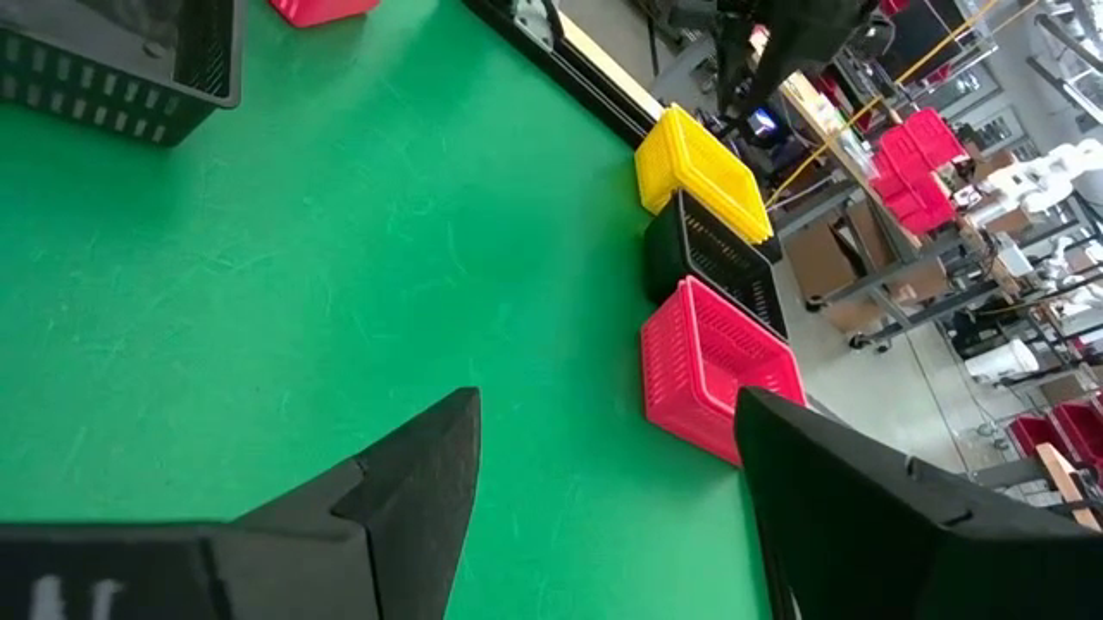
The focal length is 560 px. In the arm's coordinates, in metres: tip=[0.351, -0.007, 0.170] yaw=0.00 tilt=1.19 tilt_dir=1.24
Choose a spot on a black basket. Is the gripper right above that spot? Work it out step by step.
Black basket: at (131, 71)
Going straight down, the gripper lands at: (299, 590)
Offset right in the image: about -0.131 m
Offset up in the image: about 0.148 m
Image right, in the arm's axes = (cos(yaw), sin(yaw)) = (cos(0.00), sin(0.00)) = (1.000, 0.000)
Image up, in the arm's axes = (-sin(yaw), cos(yaw)) = (0.000, 1.000)
Move = offset right * image right + offset up * image up = -0.131 * (1.000, 0.000) + 0.148 * (0.000, 1.000) = (-0.131, 0.148) m
Target = tip + move = (0.351, -0.007) + (-0.131, 0.148) = (0.220, 0.141) m
Distance to move = sqrt((-0.131)^2 + 0.148^2) = 0.198 m
Lined up (within 0.02 m)? 0.198 >= 0.02, so no
